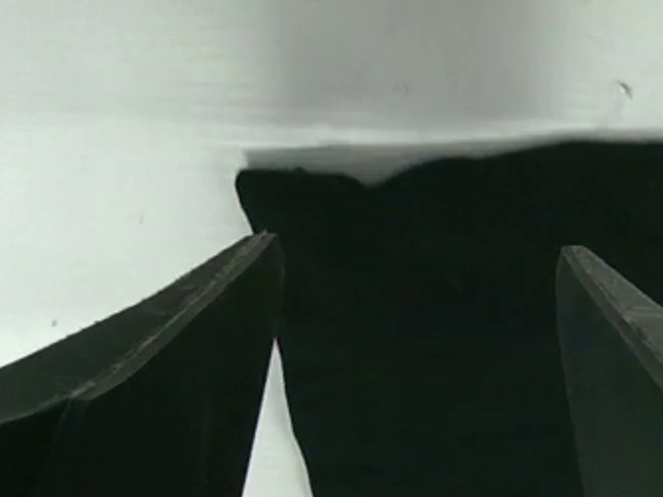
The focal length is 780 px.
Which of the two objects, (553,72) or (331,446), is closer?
(553,72)

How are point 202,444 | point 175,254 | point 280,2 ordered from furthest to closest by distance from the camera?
point 175,254, point 280,2, point 202,444

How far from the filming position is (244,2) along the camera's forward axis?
7.01 inches

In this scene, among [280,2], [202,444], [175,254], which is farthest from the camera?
[175,254]

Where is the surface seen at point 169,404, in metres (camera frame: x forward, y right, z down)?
(0.098, -0.019, 0.018)

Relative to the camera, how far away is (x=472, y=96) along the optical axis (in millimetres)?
183

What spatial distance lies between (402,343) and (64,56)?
11.5cm

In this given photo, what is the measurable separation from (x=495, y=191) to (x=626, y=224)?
3.6 centimetres

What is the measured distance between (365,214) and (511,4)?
0.214ft

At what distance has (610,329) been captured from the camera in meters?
0.096

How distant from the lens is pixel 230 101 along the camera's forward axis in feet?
0.627

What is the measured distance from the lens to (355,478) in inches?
9.84

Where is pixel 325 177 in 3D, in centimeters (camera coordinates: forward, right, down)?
(19.9, -0.1, -1.8)

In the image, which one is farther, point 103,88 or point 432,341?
point 432,341

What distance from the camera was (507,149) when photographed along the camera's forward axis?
7.45 inches

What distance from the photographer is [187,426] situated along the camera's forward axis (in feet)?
0.344

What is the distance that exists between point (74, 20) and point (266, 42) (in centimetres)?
4.4

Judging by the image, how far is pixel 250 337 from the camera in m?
0.134

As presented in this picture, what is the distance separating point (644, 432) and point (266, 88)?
0.132 m

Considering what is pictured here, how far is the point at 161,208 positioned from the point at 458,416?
4.08 inches

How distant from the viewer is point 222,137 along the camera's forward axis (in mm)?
196

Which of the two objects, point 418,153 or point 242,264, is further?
point 418,153

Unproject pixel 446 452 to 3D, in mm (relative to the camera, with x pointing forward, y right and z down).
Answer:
(241, 35, 61)
